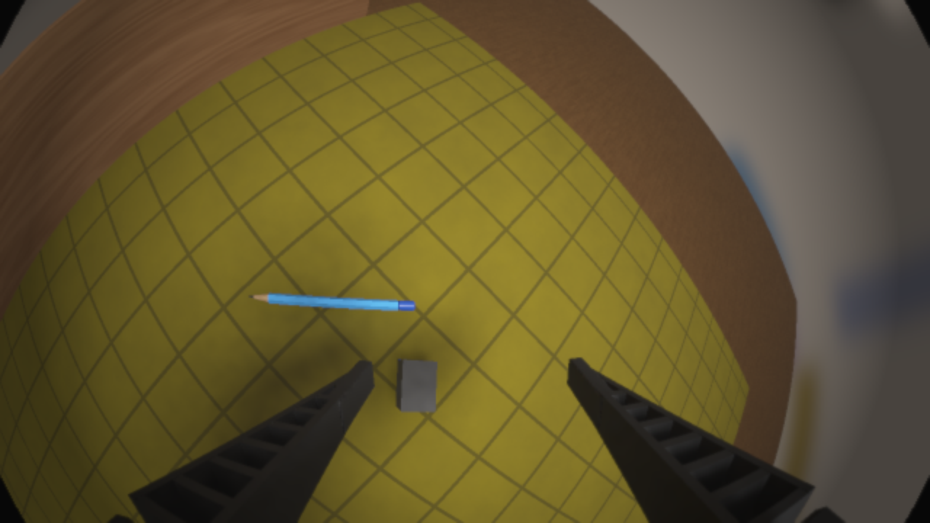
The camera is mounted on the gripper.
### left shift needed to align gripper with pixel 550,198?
No

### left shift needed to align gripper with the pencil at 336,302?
Yes

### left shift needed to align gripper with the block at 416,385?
Yes

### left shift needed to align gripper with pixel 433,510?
Yes

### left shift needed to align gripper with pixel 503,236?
No

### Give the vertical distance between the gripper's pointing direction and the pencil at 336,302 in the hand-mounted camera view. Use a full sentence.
The vertical component of the pencil at 336,302's offset from the gripper axis, in the wrist image, is 0.9 cm up.

